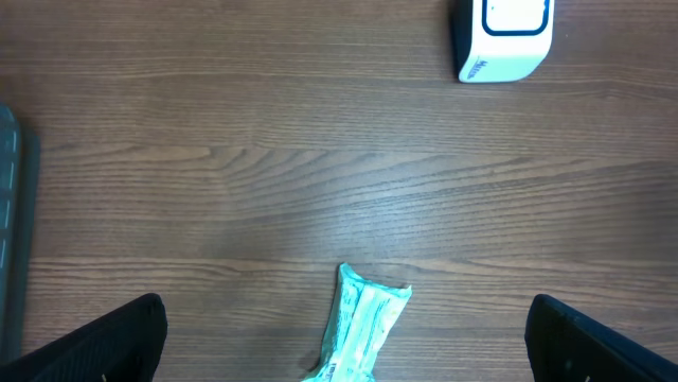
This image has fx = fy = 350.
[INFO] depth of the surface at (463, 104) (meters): 0.41
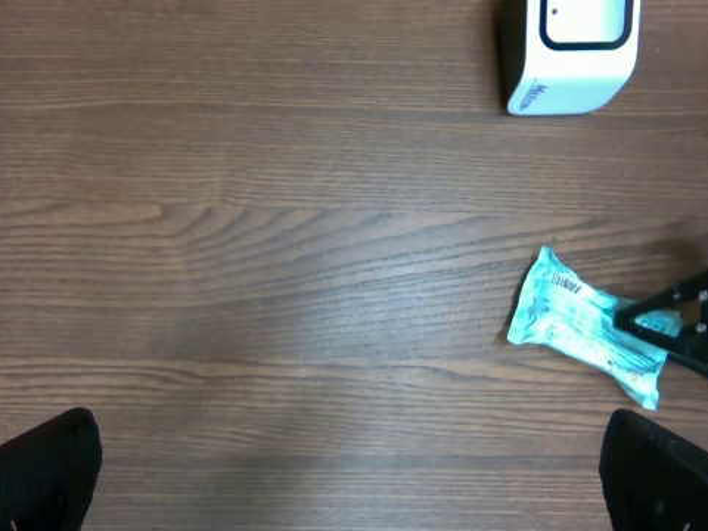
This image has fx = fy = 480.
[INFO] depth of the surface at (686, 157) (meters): 0.43
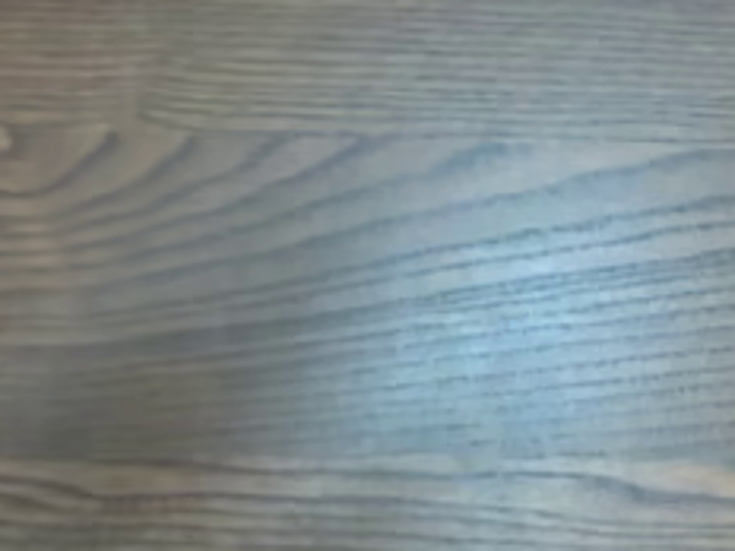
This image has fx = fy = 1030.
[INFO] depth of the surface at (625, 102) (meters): 0.40
